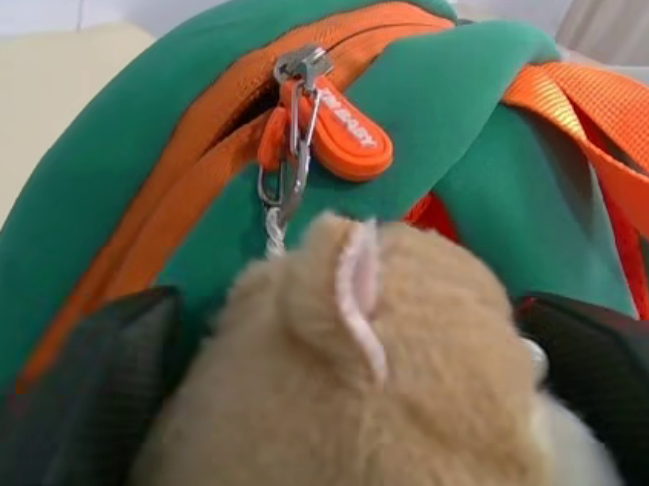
1. The spot at pixel (13, 353) further away than the spot at pixel (359, 256)?
A. No
B. Yes
B
2. Could you estimate how far the spot at pixel (536, 299) is from the camera?
A. 9.6 cm
B. 4.9 cm
A
3. farther from camera: the spot at pixel (292, 354) or the spot at pixel (395, 114)?
A. the spot at pixel (395, 114)
B. the spot at pixel (292, 354)
A
4. whether the spot at pixel (520, 370) is farther from the viewer than the spot at pixel (597, 207)
A. No
B. Yes
A
